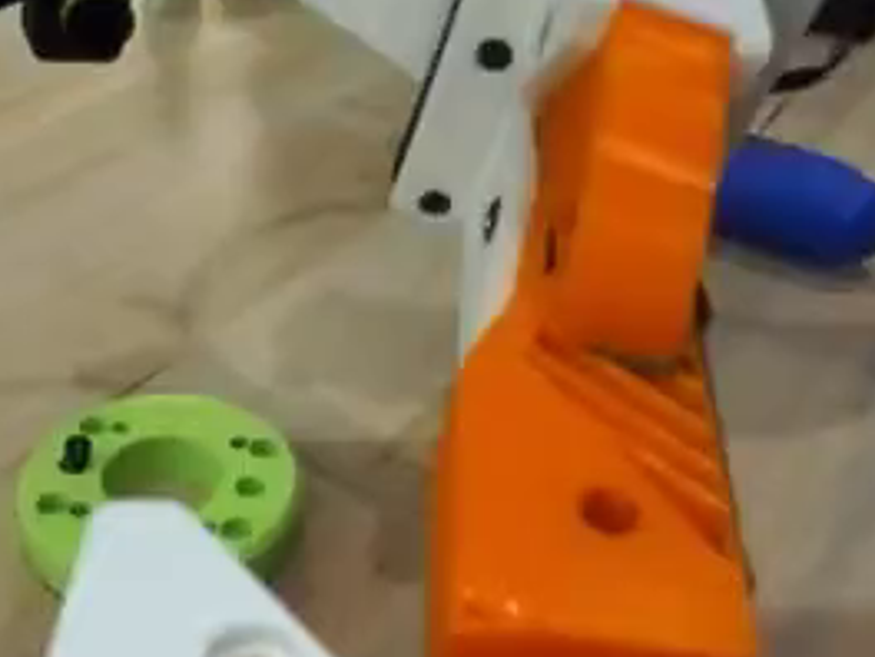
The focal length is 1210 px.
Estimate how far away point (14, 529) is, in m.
0.392
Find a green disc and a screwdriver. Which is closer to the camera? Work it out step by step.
Green disc: at (170, 449), depth: about 40.4 cm
Screwdriver: at (803, 207), depth: about 52.8 cm
Compare the depths: 40.4 < 52.8
Closer to the camera: green disc
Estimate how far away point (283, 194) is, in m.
0.575
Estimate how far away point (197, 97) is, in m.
0.651
